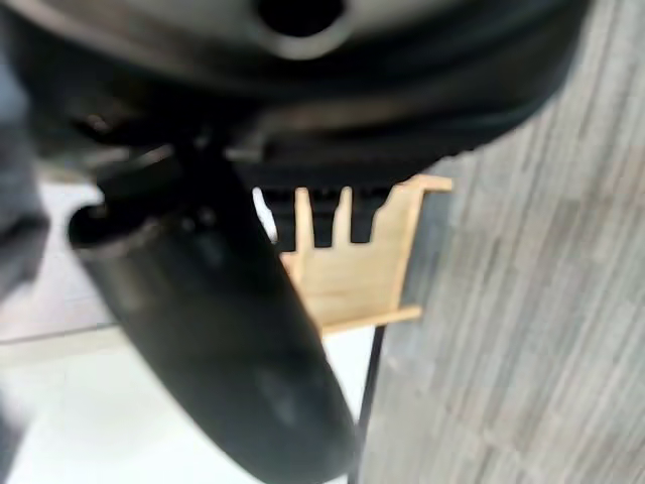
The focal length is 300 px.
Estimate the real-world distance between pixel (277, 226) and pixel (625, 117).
It comes to 61.5cm.
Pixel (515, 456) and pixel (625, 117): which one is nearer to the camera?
It looks like pixel (625, 117) is nearer.
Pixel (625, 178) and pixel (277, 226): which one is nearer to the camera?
Pixel (277, 226) is closer.
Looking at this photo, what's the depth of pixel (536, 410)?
It's about 59.0cm away.
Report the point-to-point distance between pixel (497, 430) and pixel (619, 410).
I'd say 24.6cm.
